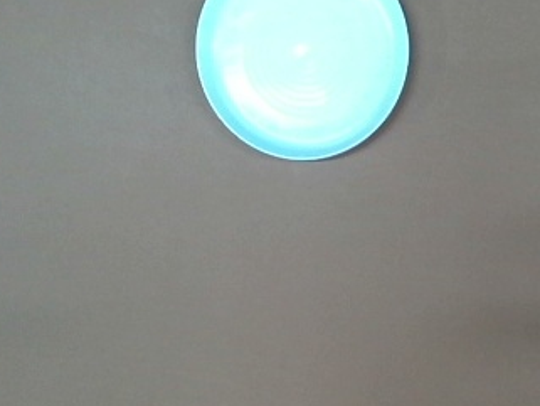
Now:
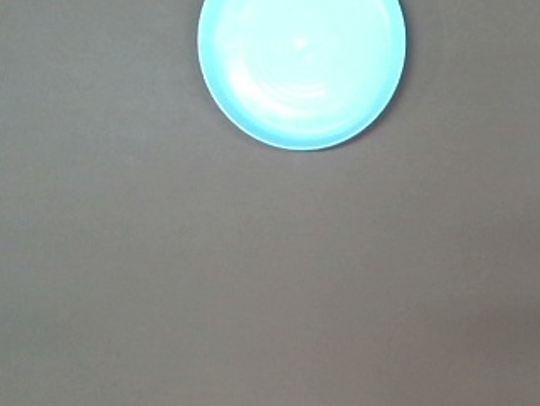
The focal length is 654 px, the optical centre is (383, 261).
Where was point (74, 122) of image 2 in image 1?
[69, 129]
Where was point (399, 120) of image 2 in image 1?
[402, 130]
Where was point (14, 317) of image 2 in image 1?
[6, 328]
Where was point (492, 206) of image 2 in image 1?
[496, 218]
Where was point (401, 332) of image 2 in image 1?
[402, 346]
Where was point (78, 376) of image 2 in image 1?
[72, 389]
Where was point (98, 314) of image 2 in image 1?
[92, 326]
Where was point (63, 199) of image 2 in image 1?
[57, 208]
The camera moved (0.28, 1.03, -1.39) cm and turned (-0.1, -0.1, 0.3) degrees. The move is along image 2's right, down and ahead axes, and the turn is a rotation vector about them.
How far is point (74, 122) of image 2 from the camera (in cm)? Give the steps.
Match in image 1: (69, 129)
Lens distortion: small
With the camera's turn undone = (69, 129) rotated by (0.1, 0.1, -0.3) degrees = (70, 130)
Shift in y = 130 - 122 = 8 px, too small to triangulate
Depth ≈ 61.1 cm
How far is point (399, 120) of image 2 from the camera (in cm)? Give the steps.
Match in image 1: (402, 130)
Lens distortion: small
With the camera's turn undone = (402, 130) rotated by (0.1, 0.1, -0.3) degrees = (402, 129)
Shift in y = 129 - 120 = 9 px, too small to triangulate
Depth ≈ 59.9 cm
